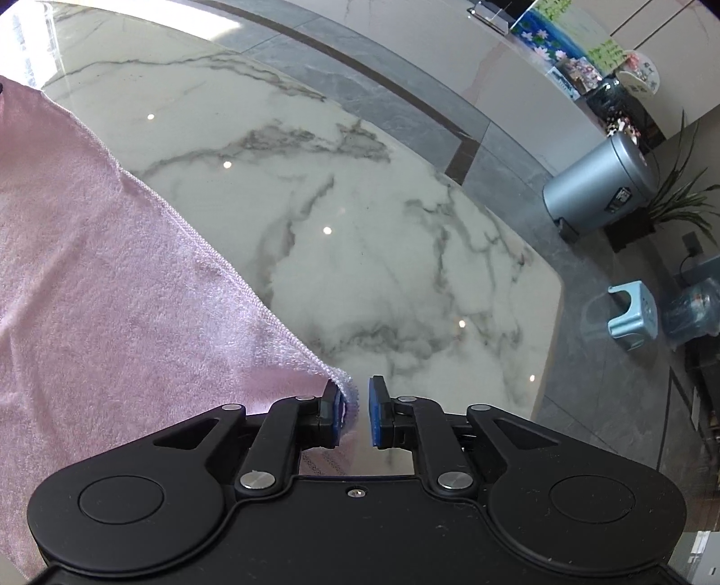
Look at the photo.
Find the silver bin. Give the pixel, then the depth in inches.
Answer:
[598, 189], 31.3 inches
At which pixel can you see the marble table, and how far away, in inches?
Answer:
[405, 248], 10.3 inches
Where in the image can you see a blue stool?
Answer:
[632, 315]
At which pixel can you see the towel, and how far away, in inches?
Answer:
[112, 279], 7.1 inches
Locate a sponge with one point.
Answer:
I can't answer that: there isn't a sponge in the photo.
